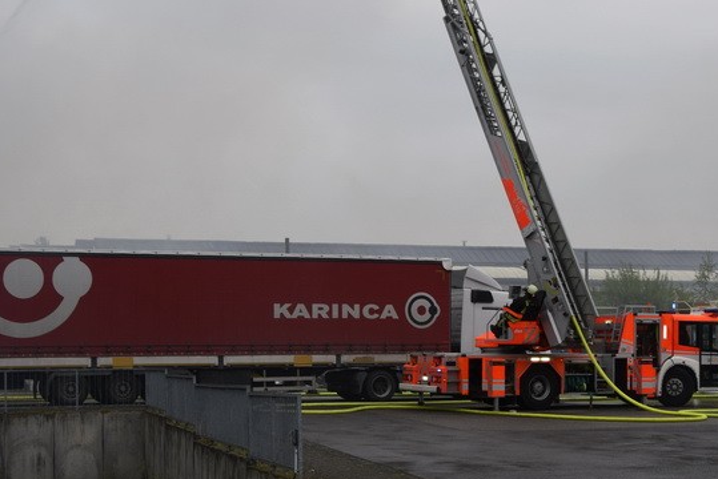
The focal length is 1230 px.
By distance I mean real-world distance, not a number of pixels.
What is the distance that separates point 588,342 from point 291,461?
56.3 ft

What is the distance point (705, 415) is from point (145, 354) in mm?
14090

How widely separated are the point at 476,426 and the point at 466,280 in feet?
36.9

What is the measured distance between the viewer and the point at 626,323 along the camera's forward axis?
28786mm

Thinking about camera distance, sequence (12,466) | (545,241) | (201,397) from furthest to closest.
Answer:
(545,241) > (12,466) > (201,397)

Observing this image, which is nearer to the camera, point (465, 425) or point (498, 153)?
point (465, 425)

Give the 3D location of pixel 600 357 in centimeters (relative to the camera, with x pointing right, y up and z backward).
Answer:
(570, -278, -2875)

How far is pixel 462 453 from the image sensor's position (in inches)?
711

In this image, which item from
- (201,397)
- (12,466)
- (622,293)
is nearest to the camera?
(201,397)

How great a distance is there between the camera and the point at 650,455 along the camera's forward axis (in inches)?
684

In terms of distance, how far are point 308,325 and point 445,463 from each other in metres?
16.5

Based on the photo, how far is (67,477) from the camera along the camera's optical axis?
22954 mm

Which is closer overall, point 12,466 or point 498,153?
point 12,466

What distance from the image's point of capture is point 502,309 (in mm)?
31257

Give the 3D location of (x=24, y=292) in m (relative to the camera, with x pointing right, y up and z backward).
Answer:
(-8.10, -1.30, -30.74)

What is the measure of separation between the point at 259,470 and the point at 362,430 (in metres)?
9.53

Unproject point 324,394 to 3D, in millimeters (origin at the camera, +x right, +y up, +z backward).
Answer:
(-1066, -4796, -38110)

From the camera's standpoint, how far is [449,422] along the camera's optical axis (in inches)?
976

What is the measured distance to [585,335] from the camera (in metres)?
28.9

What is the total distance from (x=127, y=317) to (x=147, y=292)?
81cm

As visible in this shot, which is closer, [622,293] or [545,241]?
[545,241]

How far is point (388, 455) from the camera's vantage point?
58.2ft

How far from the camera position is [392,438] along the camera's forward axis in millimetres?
20956
